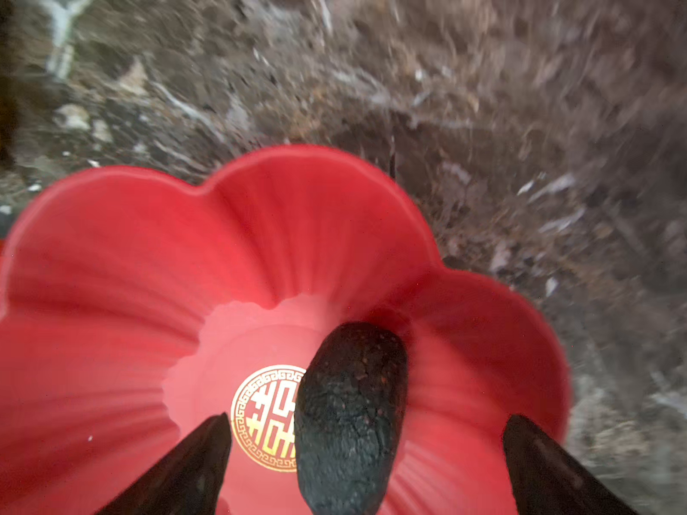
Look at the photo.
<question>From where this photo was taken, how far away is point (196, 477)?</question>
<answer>approximately 0.079 meters</answer>
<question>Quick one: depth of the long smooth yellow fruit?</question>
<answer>There isn't a long smooth yellow fruit in this view.</answer>
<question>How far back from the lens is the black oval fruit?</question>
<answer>approximately 0.105 meters</answer>
